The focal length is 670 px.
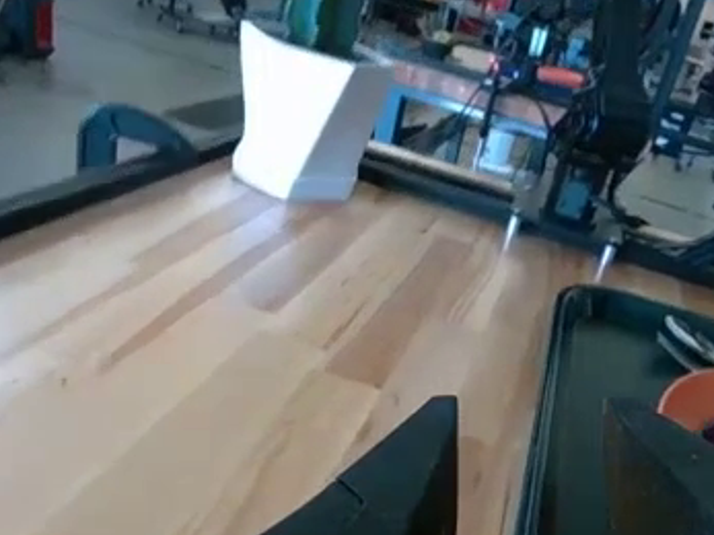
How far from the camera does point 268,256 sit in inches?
21.65

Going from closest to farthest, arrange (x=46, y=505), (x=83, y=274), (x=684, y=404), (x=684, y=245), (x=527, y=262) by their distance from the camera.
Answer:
1. (x=46, y=505)
2. (x=684, y=404)
3. (x=83, y=274)
4. (x=527, y=262)
5. (x=684, y=245)

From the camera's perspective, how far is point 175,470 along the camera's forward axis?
32.1 centimetres

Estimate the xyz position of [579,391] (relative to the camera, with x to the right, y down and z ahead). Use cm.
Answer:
(15.2, 8.5, 43.5)

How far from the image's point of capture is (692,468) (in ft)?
0.234

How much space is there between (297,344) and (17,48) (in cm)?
453.8

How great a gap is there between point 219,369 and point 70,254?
163 mm

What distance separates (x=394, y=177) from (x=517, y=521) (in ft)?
1.723

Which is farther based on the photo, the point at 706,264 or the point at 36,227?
the point at 706,264

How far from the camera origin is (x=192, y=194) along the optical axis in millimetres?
638

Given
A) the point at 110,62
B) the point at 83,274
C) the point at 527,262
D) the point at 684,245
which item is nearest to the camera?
the point at 83,274

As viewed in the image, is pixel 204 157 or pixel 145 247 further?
pixel 204 157

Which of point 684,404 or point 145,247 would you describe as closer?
point 684,404

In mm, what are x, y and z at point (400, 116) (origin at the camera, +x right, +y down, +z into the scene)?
(125, -413, 1867)

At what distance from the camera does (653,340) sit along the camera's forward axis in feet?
1.745

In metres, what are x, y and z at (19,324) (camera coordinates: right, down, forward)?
(-0.185, 0.033, 0.408)

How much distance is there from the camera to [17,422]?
1.101 feet

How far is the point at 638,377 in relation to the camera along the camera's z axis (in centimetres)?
46.7

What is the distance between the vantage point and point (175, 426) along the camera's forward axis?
0.348 meters

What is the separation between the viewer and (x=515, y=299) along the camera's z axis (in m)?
0.561

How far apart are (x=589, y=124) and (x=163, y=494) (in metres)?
0.535

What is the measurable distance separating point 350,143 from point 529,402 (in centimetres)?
35.2

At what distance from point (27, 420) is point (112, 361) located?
2.37 inches
